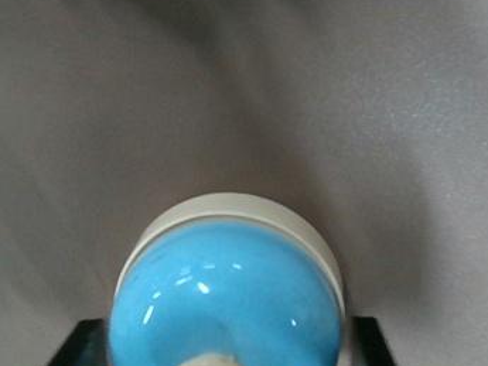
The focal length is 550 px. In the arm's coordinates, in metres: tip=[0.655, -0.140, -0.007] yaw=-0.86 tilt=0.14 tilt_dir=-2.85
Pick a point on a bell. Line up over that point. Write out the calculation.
Bell: at (227, 341)
Spot straight below the gripper: (227, 338)
Gap right in the picture ≈ 0.005 m
Gap up in the picture ≈ 0.027 m
Picture right, in the arm's axes = (cos(yaw), sin(yaw)) = (cos(-0.86), sin(-0.86)) = (0.652, -0.758)
Picture up, in the arm's axes = (-sin(yaw), cos(yaw)) = (0.758, 0.652)
Move = gap right × picture right + gap up × picture up = 0.005 × (0.652, -0.758) + 0.027 × (0.758, 0.652) = (0.024, 0.014) m
Goal = tip + move = (0.655, -0.140) + (0.024, 0.014) = (0.679, -0.126) m
Length of the move = √(0.024² + 0.014²) = 0.028 m
Already lined up (within 0.02 m)? 0.028 ≥ 0.02, so no
